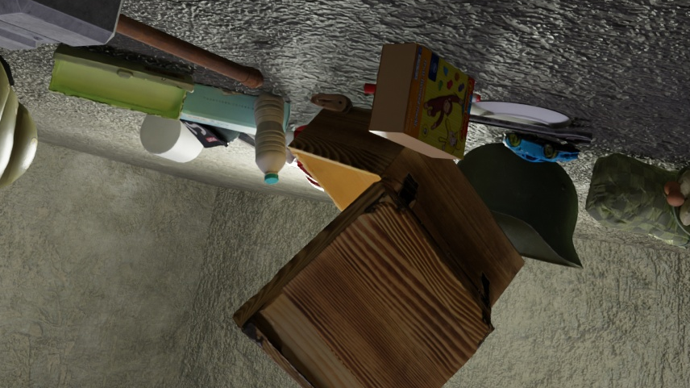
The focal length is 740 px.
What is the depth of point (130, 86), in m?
0.98
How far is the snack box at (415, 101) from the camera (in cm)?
75.6
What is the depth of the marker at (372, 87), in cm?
88.1
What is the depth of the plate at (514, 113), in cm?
93.1
